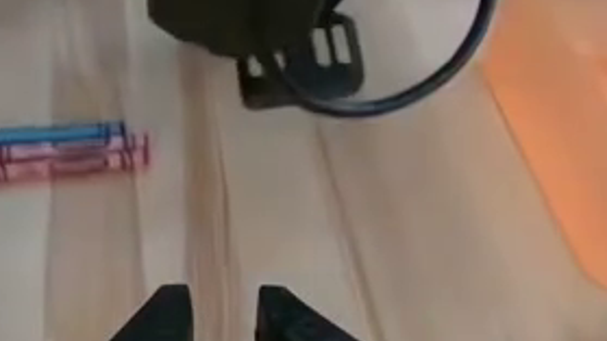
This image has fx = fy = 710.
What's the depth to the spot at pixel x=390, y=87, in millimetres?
Approx. 420 millimetres.
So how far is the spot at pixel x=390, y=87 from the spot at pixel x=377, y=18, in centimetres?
Approx. 6.2 centimetres.
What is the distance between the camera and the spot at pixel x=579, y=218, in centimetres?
Approx. 36.6 centimetres.
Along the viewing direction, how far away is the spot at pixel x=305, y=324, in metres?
Approx. 0.092 metres.
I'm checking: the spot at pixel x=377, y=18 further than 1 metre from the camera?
No.
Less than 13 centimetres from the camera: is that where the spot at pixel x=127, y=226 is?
No.
